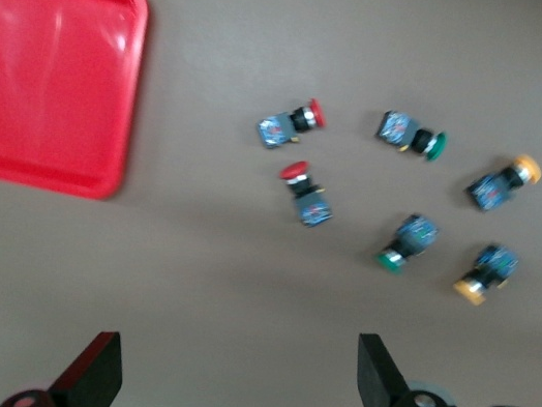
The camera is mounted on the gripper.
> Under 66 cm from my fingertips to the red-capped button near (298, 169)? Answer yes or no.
yes
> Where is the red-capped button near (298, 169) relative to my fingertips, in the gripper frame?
right by 5.0 cm, up by 5.8 cm, forward by 33.7 cm
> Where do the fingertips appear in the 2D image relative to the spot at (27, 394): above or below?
above
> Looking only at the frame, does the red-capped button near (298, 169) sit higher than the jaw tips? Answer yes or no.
yes
